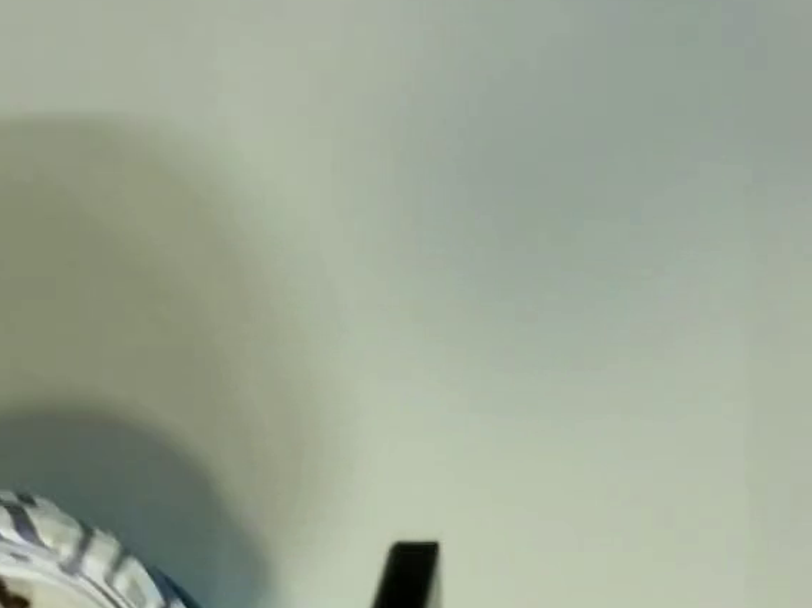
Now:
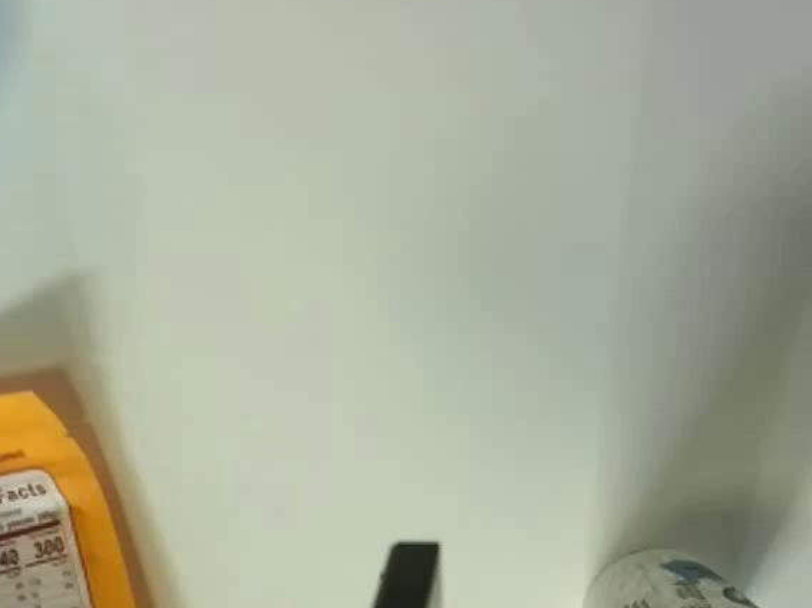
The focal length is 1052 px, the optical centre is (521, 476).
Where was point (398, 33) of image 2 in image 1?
out of view
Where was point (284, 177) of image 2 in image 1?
out of view
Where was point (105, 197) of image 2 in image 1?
out of view
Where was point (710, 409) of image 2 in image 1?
out of view
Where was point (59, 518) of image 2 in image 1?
out of view
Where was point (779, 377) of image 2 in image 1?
out of view
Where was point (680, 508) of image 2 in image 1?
out of view
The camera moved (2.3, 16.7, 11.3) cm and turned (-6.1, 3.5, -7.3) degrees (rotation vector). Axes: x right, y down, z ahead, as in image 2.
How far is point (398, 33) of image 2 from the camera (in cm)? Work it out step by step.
Match in image 1: out of view, so can't triangulate
Depth ~ 33.9 cm
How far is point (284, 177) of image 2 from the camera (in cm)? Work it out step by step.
Match in image 1: out of view, so can't triangulate
Depth ~ 34.8 cm
